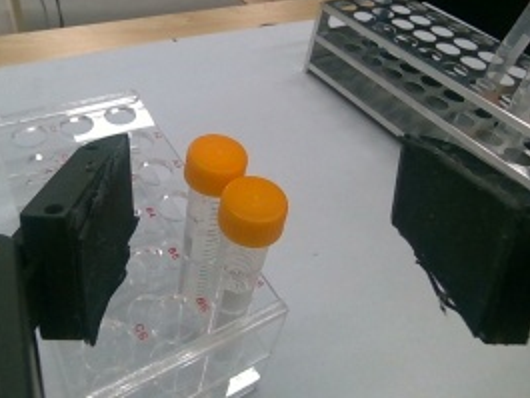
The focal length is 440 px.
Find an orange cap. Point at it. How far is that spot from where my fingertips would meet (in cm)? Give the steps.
Where the fingertips would meet: at (258, 165), depth ≈ 11.2 cm
Orange cap: at (253, 201), depth ≈ 13.1 cm
Ahead = object depth - fingertip depth = 13.1 - 11.2 = 1.9 cm
Right of the fingertips ≈ 0.0 cm
Down from the fingertips ≈ 1.1 cm
Distance = sqrt(ahead^2 + right^2 + down^2) = sqrt(1.9^2 + 0.0^2 + 1.1^2) = 2.2 cm
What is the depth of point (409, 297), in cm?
25.4
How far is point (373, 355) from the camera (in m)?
0.23
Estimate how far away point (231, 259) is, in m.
0.14
